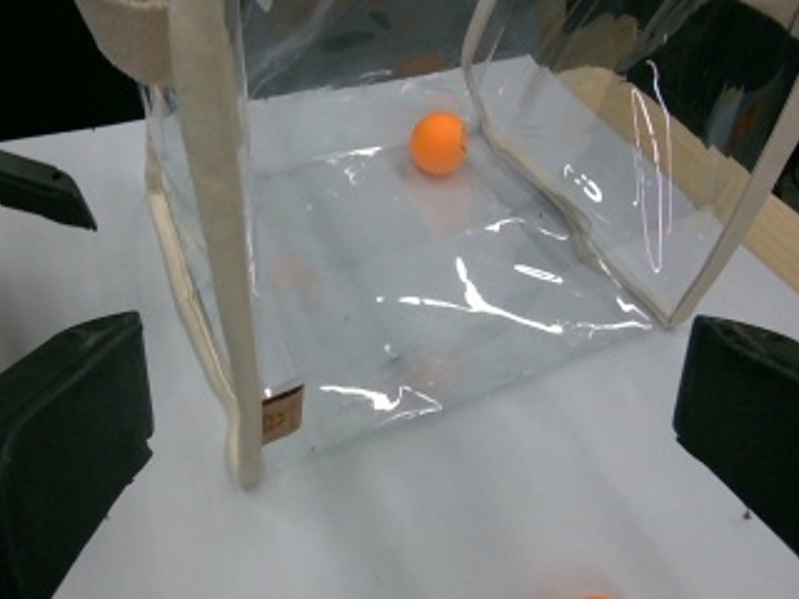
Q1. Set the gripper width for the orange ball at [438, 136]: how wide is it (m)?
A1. 0.036 metres

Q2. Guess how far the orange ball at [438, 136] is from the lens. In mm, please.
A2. The camera is 345 millimetres from the orange ball at [438, 136].

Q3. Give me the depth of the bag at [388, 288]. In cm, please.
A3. I'd say 30.6 centimetres.

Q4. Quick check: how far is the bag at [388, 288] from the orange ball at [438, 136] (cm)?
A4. That's roughly 11.1 centimetres.

